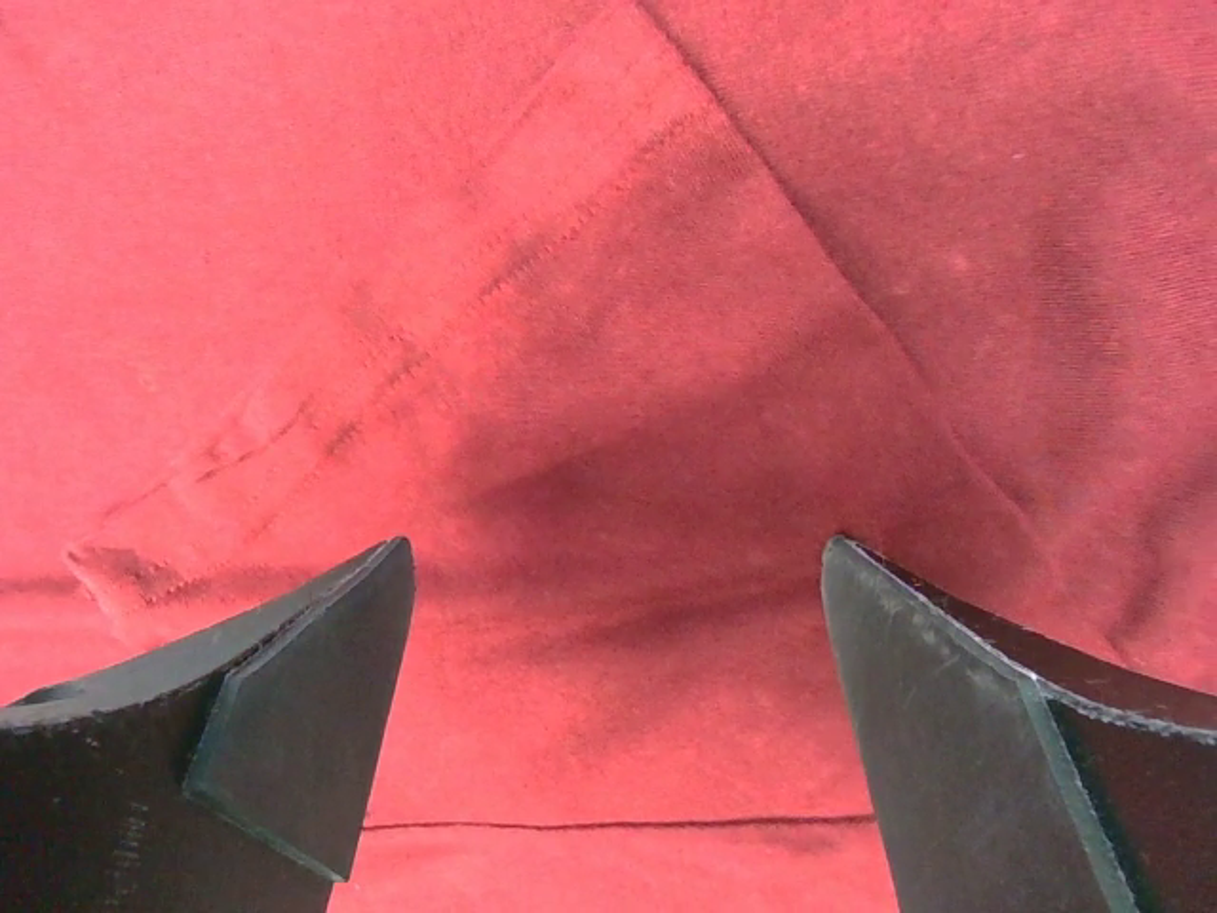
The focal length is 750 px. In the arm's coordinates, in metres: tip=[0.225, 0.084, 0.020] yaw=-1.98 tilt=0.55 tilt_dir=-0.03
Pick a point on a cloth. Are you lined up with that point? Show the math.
Cloth: at (660, 295)
Going straight down, the gripper lands at: (626, 538)
Offset right in the picture ≈ 0.007 m
Offset up in the picture ≈ 0.051 m
Picture right, in the arm's axes = (cos(yaw), sin(yaw)) = (cos(-1.98), sin(-1.98)) = (-0.398, -0.917)
Picture up, in the arm's axes = (-sin(yaw), cos(yaw)) = (0.917, -0.398)
Move = offset right × picture right + offset up × picture up = 0.007 × (-0.398, -0.917) + 0.051 × (0.917, -0.398) = (0.044, -0.027) m
Target = tip + move = (0.225, 0.084) + (0.044, -0.027) = (0.269, 0.057) m
Distance to move = √(0.044² + (-0.027)²) = 0.052 m
Lined up (within 0.02 m)? 0.052 ≥ 0.02, so no
